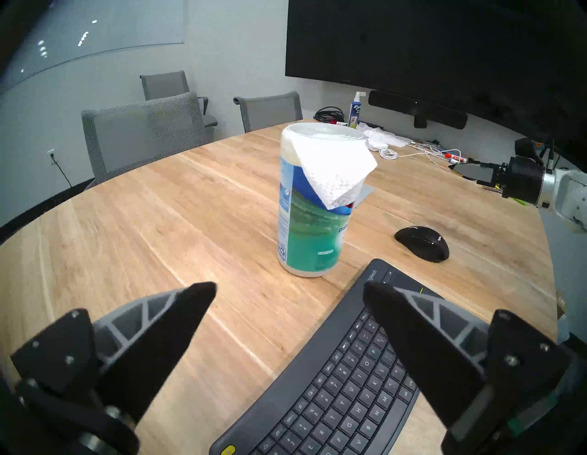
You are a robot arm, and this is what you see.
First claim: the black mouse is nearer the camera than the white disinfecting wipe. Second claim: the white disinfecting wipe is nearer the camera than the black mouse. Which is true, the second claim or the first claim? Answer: The second claim.
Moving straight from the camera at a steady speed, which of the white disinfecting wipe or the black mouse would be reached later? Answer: The black mouse.
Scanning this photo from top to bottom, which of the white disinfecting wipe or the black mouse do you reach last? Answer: The black mouse.
